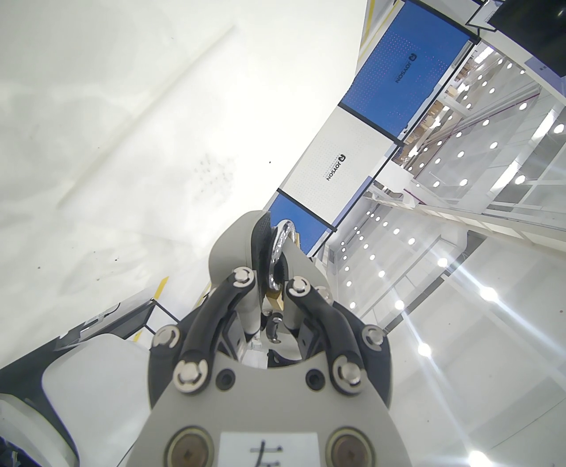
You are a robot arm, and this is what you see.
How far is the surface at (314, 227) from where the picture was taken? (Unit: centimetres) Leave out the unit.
318.4
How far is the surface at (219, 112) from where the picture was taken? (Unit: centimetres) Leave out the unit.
22.1
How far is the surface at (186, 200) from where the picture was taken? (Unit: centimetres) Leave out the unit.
28.1
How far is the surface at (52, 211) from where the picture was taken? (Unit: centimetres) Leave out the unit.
14.2
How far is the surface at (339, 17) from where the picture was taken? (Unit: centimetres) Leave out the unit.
28.2
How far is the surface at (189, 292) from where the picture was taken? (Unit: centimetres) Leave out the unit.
336.2
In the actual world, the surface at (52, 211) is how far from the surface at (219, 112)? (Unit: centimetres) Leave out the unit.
17.1
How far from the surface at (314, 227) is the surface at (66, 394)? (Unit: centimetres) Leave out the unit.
303.7
